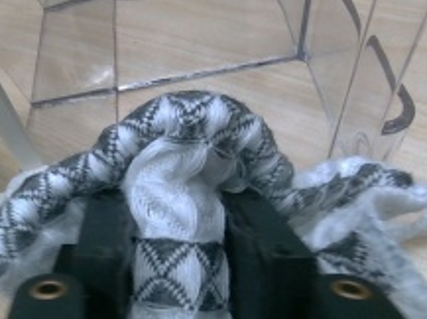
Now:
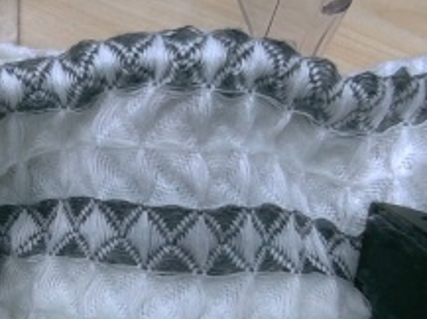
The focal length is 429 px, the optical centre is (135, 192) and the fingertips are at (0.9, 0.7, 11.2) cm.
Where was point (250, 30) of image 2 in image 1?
[327, 117]
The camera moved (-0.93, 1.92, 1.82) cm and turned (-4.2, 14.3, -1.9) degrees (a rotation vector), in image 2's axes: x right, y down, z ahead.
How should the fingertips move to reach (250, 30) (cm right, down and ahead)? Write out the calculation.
Match in image 1: (327, 117)
Lens distortion: small
Corrected for the turn = (327, 117) rotated by (4.2, -14.3, 1.9) degrees = (214, 95)
Parallax in y = 95 - 30 = 65 px
Pixels from centre = 95 - 192 = -97 px
Depth = (focal length * move down - pixels from centre * move ahead) / parallax = (429 * 1.92 - (-97) * 1.82) / 65 = (823.68 - (-176.54)) / 65 = 1000.22 / 65 = 15.4 cm
Right of the camera = (x - centre x) * depth / focal length = (250 - 135) * 15.4 / 429 = 4.1 cm
Down from the camera = (y - centre y) * depth / focal length = (30 - 192) * 15.4 / 429 = -5.8 cm
Offset = (right, down, depth) - fingertips = (4.1, -5.8, 15.4) - (0.9, 0.7, 11.2) = (3.2, -6.5, 4.2) cm
Between the fingers? no
